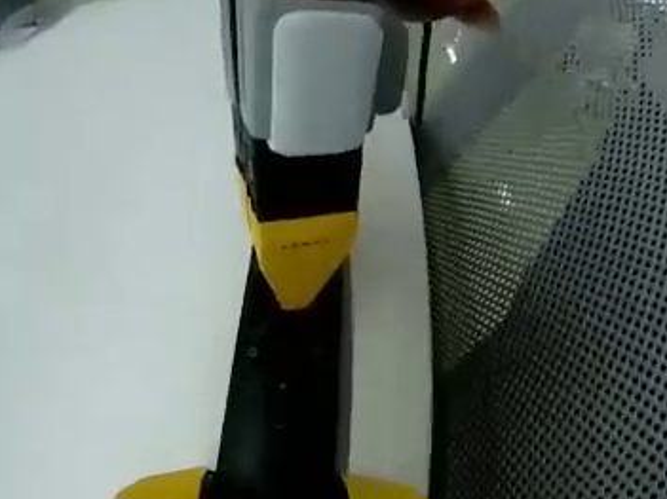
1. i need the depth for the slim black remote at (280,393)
0.119 metres
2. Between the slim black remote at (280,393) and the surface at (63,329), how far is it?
0.103 metres
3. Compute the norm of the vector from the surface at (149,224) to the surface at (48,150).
0.118 metres
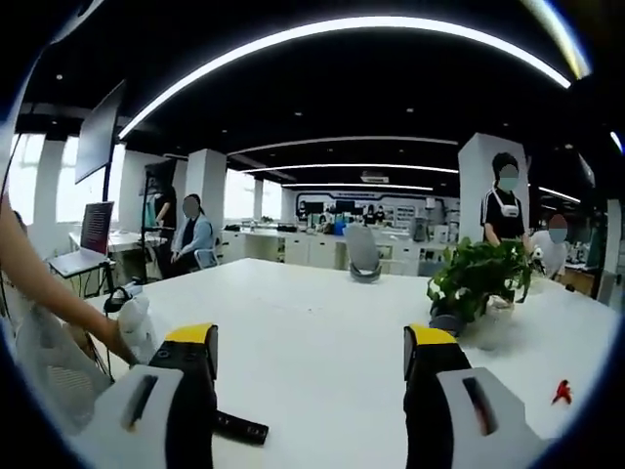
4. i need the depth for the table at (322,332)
0.530 metres
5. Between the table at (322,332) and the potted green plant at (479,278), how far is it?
0.469 metres
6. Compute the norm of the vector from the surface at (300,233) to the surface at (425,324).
2.744 metres
